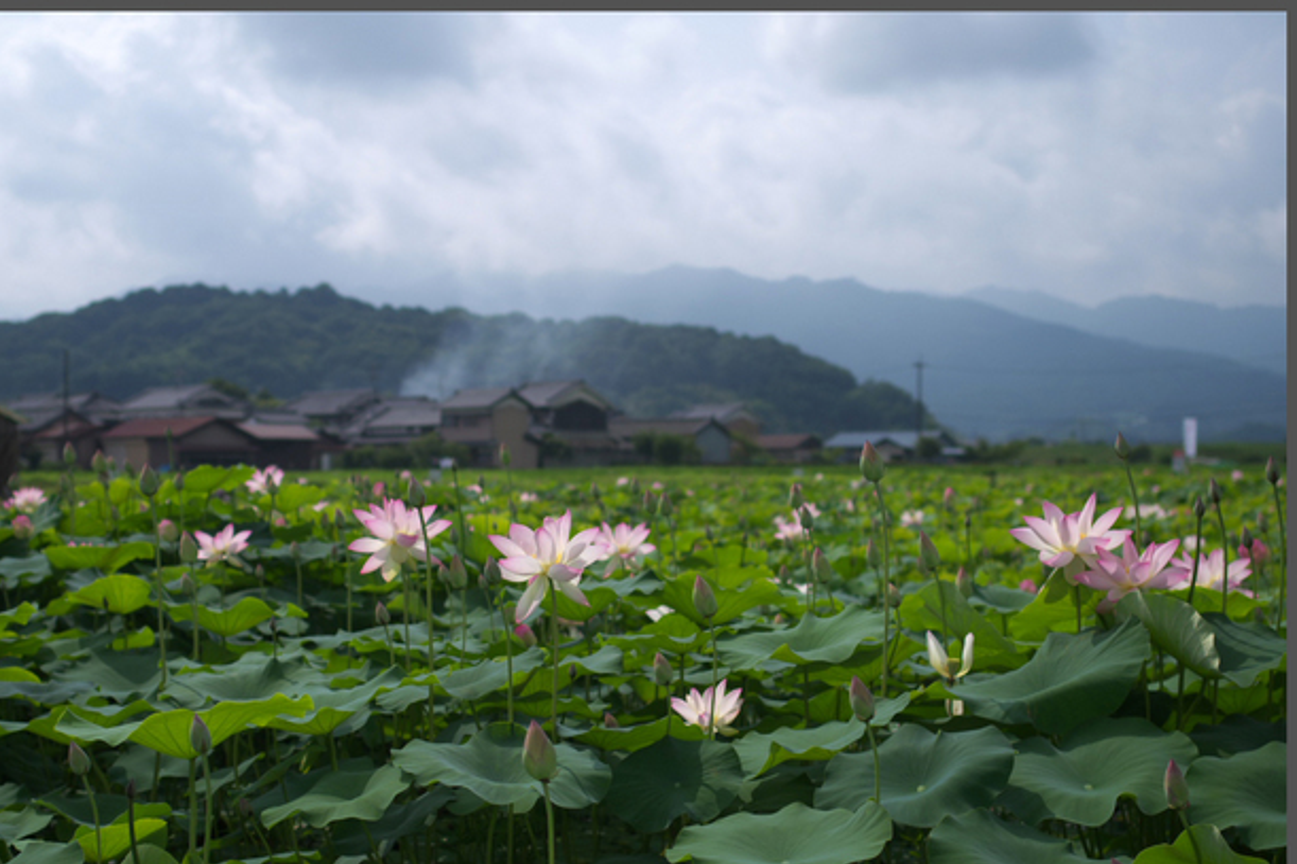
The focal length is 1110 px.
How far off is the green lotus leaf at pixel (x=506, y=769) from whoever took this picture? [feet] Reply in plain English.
It's 6.6 ft away.
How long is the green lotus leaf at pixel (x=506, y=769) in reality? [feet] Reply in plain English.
Approximately 1.3 ft.
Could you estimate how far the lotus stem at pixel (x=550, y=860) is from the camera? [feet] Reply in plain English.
Maybe 6.0 ft.
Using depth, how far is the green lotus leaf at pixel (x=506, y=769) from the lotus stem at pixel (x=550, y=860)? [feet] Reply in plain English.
approx 0.7 ft
